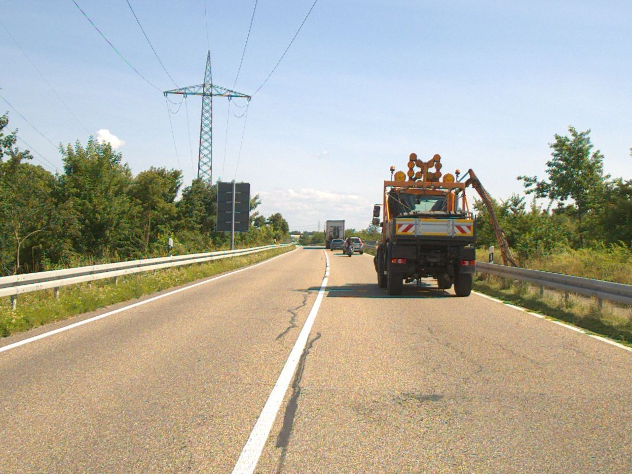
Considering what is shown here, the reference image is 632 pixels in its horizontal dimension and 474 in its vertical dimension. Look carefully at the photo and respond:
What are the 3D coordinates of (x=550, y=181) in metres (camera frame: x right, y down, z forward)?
(11.97, -2.70, 41.09)

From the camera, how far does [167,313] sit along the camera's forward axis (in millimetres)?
15291

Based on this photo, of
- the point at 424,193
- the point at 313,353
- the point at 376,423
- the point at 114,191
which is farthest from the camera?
the point at 114,191

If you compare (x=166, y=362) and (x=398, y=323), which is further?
(x=398, y=323)

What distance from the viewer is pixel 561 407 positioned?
7328mm

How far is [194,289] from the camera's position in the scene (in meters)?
21.9

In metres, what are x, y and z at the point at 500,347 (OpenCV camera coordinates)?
(2.57, 1.47, 11.21)

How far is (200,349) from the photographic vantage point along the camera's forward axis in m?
10.8

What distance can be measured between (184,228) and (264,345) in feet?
168

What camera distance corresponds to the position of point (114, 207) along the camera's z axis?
38.1 metres

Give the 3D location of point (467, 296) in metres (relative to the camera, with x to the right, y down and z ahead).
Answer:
(3.93, 1.46, 20.82)

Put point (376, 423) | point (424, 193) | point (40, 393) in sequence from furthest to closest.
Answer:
1. point (424, 193)
2. point (40, 393)
3. point (376, 423)

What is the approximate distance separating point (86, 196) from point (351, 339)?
29948 millimetres

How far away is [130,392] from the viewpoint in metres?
7.71

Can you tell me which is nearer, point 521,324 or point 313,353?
point 313,353

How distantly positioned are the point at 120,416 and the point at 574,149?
117ft

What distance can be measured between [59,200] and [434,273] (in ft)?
72.2

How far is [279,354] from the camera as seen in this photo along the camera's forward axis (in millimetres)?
10298

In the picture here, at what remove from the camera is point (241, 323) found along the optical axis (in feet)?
45.6

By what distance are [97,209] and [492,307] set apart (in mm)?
25274

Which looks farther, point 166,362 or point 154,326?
point 154,326

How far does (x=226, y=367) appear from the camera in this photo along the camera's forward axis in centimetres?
923

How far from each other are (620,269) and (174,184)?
42202 mm
